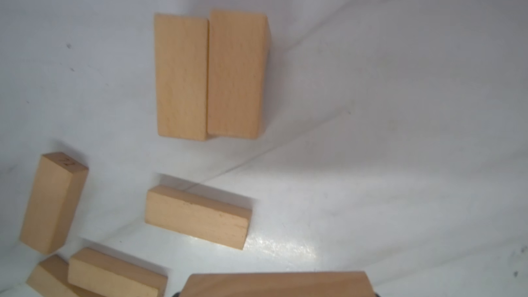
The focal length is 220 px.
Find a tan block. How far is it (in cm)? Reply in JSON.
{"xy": [60, 173], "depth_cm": 15.8}
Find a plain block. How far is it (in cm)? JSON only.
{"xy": [100, 273], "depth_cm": 17.7}
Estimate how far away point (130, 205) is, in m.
0.176
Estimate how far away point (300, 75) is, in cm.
14.3
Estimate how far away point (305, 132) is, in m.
0.151
